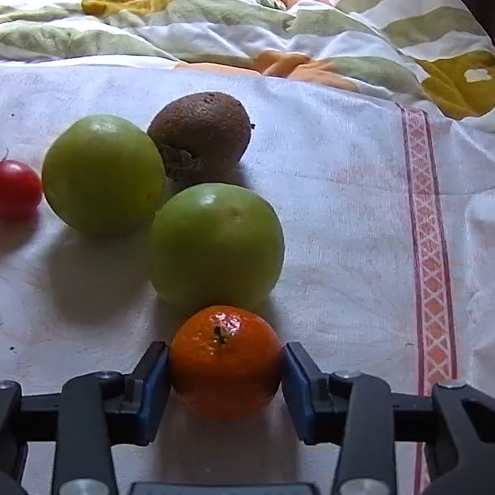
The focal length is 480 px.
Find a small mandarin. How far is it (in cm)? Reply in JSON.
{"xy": [226, 359], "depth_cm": 12.4}
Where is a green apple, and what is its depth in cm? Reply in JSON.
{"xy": [215, 244], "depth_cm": 16.4}
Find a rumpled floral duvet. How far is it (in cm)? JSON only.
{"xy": [151, 7], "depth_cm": 83.7}
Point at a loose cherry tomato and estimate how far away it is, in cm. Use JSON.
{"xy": [11, 188], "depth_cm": 21.7}
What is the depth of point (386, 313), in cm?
19.2
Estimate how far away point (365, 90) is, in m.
0.64
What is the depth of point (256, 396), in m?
0.12
